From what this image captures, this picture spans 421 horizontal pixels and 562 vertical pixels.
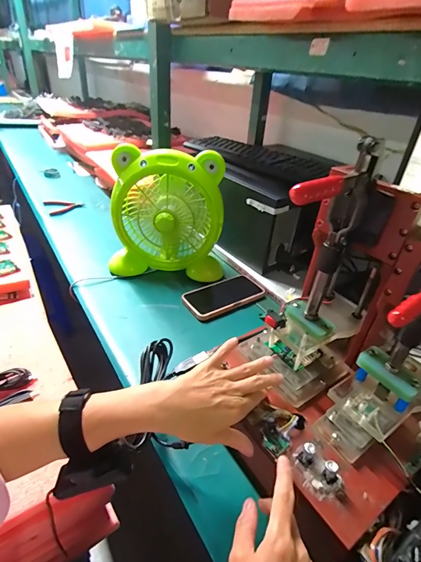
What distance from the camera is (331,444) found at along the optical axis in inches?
13.66

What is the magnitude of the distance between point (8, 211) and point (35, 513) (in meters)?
0.876

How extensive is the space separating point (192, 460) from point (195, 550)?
0.315 meters

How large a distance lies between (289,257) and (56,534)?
66.5 cm

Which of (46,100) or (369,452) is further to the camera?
(46,100)

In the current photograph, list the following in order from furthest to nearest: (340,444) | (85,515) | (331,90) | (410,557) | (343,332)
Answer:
(331,90), (85,515), (343,332), (340,444), (410,557)

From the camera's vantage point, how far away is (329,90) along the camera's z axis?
899 mm

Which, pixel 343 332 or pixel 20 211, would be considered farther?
pixel 20 211

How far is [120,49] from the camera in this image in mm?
1049

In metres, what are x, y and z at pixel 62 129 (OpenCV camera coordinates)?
(-0.739, -0.758, 1.595)

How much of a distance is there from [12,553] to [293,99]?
4.105 feet

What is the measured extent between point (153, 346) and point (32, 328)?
0.362 metres

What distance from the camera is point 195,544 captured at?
0.579 metres

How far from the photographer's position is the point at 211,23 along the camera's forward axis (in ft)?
1.956

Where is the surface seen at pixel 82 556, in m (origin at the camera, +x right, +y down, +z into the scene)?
(-0.218, 0.470, 0.545)

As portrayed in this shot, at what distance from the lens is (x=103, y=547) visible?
0.564m

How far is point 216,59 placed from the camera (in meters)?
0.648

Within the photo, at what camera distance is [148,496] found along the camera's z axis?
60.7cm

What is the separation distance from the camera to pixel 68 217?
103.1 cm

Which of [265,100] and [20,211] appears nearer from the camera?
[265,100]

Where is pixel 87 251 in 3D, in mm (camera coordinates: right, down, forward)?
(-437, -104, 1131)

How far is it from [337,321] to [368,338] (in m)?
0.045

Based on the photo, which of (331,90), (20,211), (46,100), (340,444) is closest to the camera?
(340,444)
